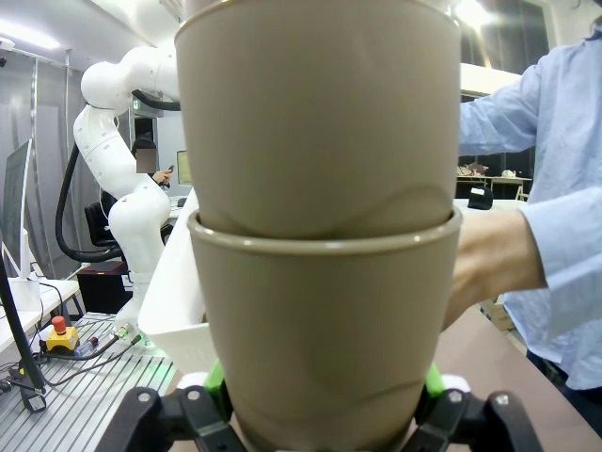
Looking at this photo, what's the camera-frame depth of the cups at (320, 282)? 6 cm
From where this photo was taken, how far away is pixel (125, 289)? 204 cm
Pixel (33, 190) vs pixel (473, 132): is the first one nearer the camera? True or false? False
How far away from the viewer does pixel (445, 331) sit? 59 cm
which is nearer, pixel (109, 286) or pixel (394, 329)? Pixel (394, 329)
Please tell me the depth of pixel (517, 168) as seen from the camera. 555 cm
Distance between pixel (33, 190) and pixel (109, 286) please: 192 cm
